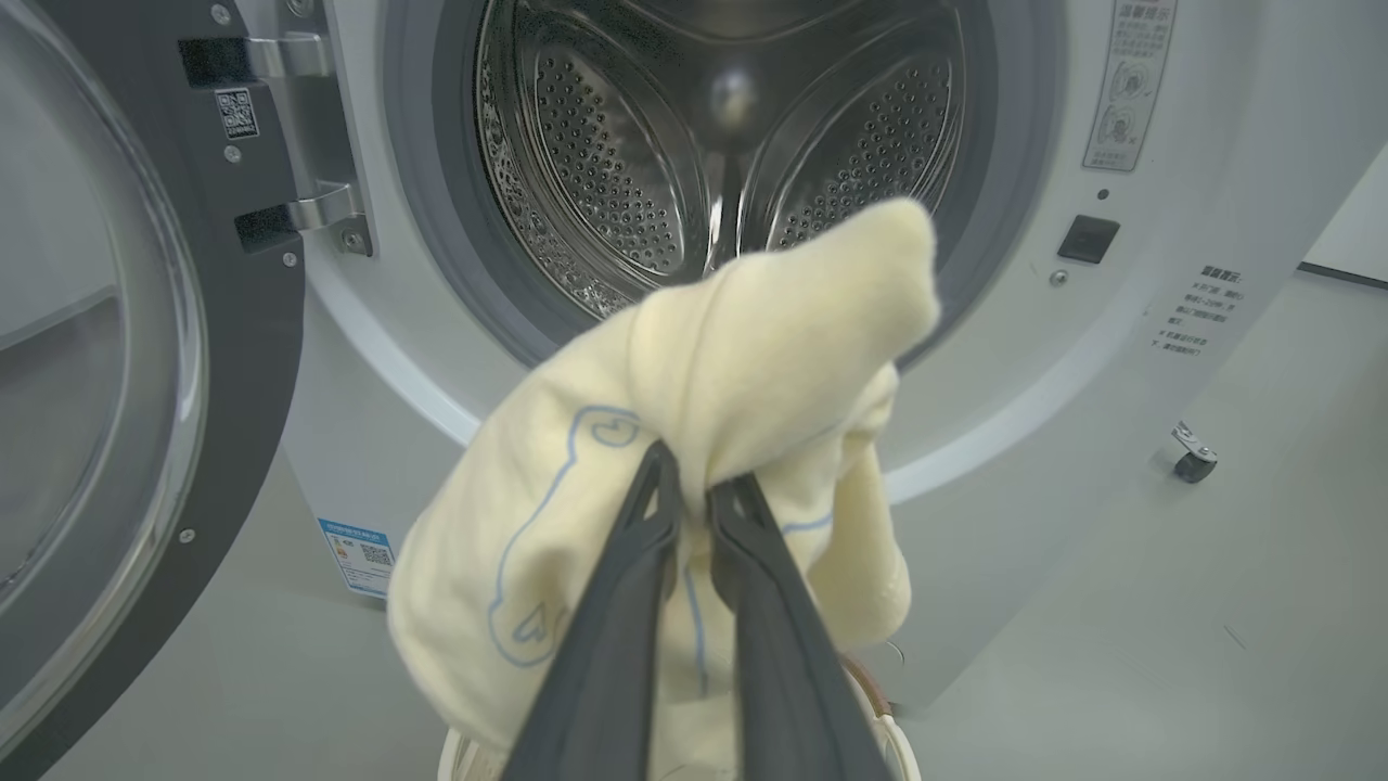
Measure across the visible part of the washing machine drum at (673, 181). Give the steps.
True size ≈ 32.8 cm
Opposite edges: (403, 181), (1035, 181)
Apparent size = 1035 − 403 = 632 px
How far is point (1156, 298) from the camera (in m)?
0.264
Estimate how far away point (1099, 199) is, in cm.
25.5
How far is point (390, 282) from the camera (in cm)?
32.8
